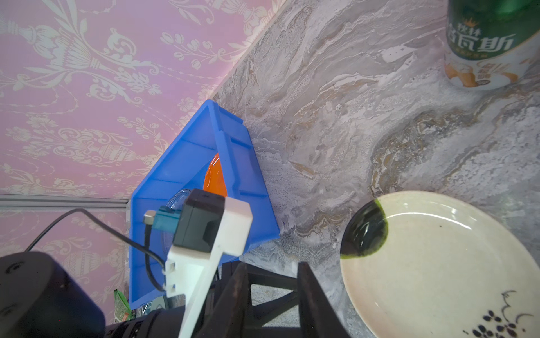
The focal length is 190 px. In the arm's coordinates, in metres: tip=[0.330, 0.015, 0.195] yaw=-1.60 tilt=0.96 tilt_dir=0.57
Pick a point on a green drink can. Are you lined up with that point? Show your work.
Green drink can: pixel (491, 44)
Going straight down, the gripper lands at: (361, 243)
Offset right in the picture ≈ 0.121 m
Offset up in the picture ≈ 0.136 m
Picture right, in the arm's axes = (cos(yaw), sin(yaw)) = (cos(-1.60), sin(-1.60)) = (-0.029, -1.000)
Picture up, in the arm's axes = (-sin(yaw), cos(yaw)) = (1.000, -0.029)
Move = offset right × picture right + offset up × picture up = 0.121 × (-0.029, -1.000) + 0.136 × (1.000, -0.029) = (0.132, -0.125) m
Target = tip + move = (0.330, 0.015) + (0.132, -0.125) = (0.462, -0.110) m
Distance to move = √(0.132² + (-0.125)²) = 0.182 m
Lined up (within 0.02 m)? 0.182 ≥ 0.02, so no
